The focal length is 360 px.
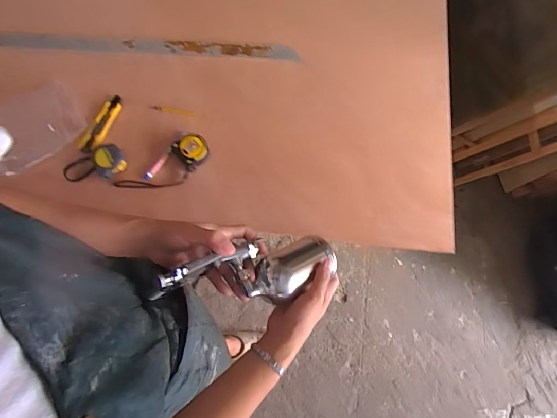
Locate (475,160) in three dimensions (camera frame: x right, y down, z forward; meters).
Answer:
(0.831, -0.205, 1.503)

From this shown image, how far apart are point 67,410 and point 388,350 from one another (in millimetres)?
1341

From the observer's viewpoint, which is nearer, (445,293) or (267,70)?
(267,70)

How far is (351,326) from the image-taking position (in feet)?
4.665

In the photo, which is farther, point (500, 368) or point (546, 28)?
point (500, 368)

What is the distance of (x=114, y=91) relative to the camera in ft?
2.621

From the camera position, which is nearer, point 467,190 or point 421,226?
point 421,226

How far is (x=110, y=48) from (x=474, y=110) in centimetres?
133.2

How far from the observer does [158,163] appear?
757mm

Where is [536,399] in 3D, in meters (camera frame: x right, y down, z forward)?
(0.981, 0.726, 1.355)

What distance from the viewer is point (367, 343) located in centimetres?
140.4

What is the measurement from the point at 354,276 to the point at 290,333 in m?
1.045

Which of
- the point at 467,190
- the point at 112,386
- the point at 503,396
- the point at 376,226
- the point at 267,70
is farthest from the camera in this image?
the point at 467,190

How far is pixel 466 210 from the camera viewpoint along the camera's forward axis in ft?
5.067

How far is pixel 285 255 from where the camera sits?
50.8 cm

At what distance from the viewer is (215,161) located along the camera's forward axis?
77.4cm

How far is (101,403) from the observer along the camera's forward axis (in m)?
0.288

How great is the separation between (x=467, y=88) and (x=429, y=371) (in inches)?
45.39

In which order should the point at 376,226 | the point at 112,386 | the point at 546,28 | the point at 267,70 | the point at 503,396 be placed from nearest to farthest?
the point at 112,386 < the point at 376,226 < the point at 267,70 < the point at 546,28 < the point at 503,396

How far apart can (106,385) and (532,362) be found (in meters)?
1.643

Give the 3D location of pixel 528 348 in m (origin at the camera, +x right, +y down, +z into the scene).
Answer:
(0.992, 0.554, 1.410)

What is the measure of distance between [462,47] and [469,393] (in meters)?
1.394

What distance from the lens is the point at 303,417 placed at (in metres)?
1.313
